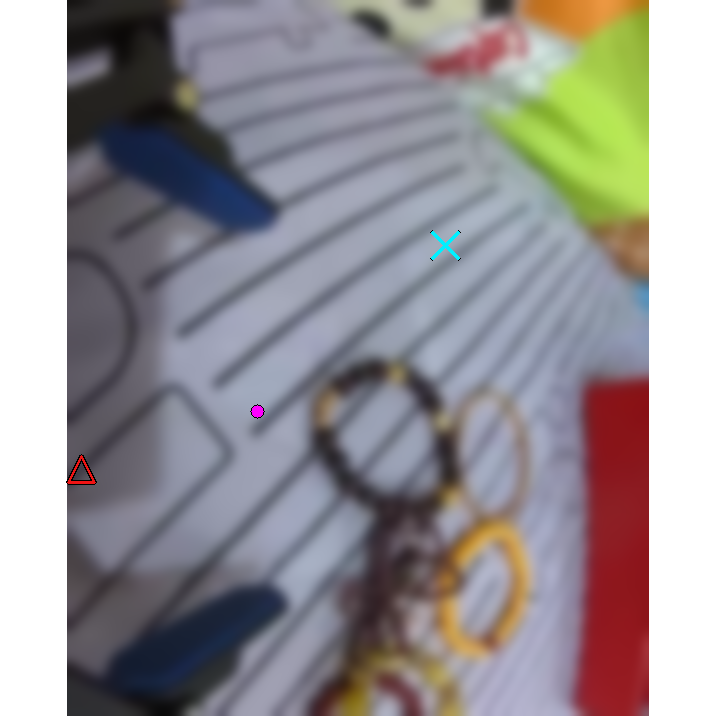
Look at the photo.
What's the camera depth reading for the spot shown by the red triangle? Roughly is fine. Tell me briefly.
Maybe 4 inches.
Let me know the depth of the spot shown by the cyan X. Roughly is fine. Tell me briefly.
8 inches.
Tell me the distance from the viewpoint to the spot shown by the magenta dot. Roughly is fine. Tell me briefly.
Roughly 5 inches.
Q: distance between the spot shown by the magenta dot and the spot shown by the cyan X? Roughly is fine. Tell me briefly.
Best guess: 5 inches.
